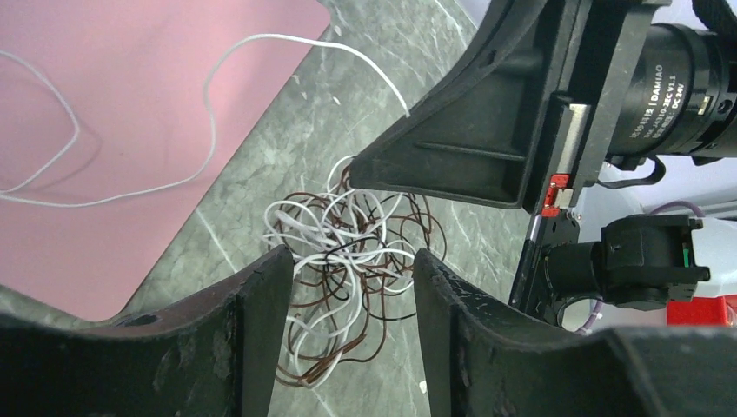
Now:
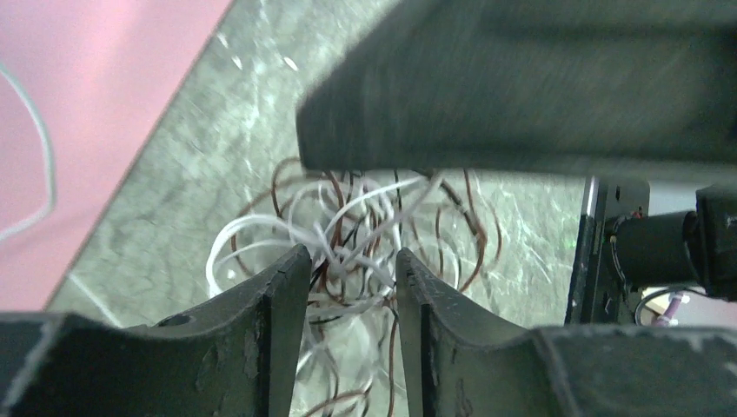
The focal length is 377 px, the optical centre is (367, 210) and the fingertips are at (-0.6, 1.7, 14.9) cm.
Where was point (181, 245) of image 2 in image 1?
[259, 204]
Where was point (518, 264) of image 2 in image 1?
[475, 264]
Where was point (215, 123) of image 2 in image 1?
[287, 132]
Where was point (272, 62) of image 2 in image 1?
[325, 98]
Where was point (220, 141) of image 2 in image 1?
[289, 143]
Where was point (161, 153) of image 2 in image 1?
[254, 145]
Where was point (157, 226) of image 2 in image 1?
[247, 190]
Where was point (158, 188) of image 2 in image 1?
[250, 167]
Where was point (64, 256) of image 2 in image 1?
[196, 199]
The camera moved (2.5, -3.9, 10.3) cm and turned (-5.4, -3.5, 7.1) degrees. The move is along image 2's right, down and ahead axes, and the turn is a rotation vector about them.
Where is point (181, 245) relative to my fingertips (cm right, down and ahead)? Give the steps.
Same point in image 1: (259, 204)
Lens distortion: small
Corrected for the turn = (259, 204) rotated by (5.4, 3.5, -7.1) degrees = (281, 181)
Parallax in x = 281 − 181 = 100 px
Pixels from centre = 281 − 367 = -86 px
Depth = (focal length × move right − pixels from centre × move ahead) / parallax = (377 × 2.5 − (-86) × 10.3) / 100 = (942.5 − (-885.8)) / 100 = 1828.3 / 100 = 18.3 cm
Right of the camera = (x − centre x) × depth / focal length = (181 − 367) × 18.3 / 377 = -9.0 cm
Down from the camera = (y − centre y) × depth / focal length = (245 − 210) × 18.3 / 377 = 1.7 cm
Offset = (right, down, depth) − fingertips = (-9.0, 1.7, 18.3) − (-0.6, 1.7, 14.9) = (-8.4, 0.0, 3.4) cm
Between the fingers? no
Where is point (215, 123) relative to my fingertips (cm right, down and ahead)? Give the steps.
Same point in image 1: (287, 132)
Lens distortion: small
Corrected for the turn = (287, 132) rotated by (5.4, 3.5, -7.1) degrees = (298, 105)
Parallax in x = 298 − 215 = 83 px
Pixels from centre = 298 − 367 = -69 px
Depth = (focal length × move right − pixels from centre × move ahead) / parallax = (377 × 2.5 − (-69) × 10.3) / 83 = (942.5 − (-710.7)) / 83 = 1653.2 / 83 = 19.9 cm
Right of the camera = (x − centre x) × depth / focal length = (215 − 367) × 19.9 / 377 = -8.0 cm
Down from the camera = (y − centre y) × depth / focal length = (123 − 210) × 19.9 / 377 = -4.6 cm
Offset = (right, down, depth) − fingertips = (-8.0, -4.6, 19.9) − (-0.6, 1.7, 14.9) = (-7.4, -6.3, 5.0) cm
Between the fingers? no
